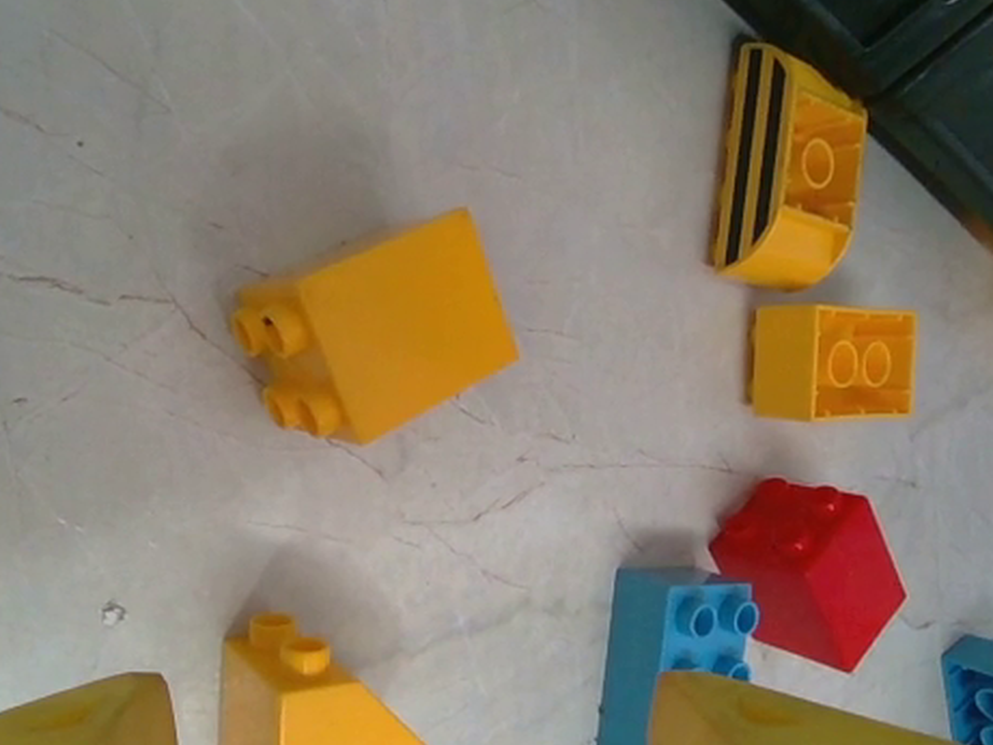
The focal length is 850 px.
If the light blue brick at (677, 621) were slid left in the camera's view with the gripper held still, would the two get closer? yes
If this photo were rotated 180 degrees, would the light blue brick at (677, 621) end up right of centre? no
